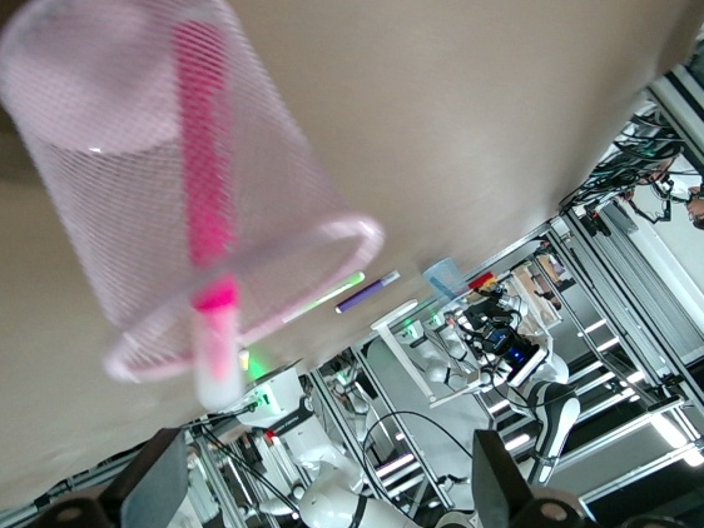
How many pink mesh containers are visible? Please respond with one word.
One
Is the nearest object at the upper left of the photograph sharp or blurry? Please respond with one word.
Blurry
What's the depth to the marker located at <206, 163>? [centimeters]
That's 13.8 cm.
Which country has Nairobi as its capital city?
Nairobi is the capital city of Kenya.
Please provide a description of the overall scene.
The photograph shows a pale work surface from an inverted viewpoint, with a pink mesh container and several coloured items near or on it. White robotic arms, metal framing and cables occupy the background. Dark gripper parts are visible along the lower edge.
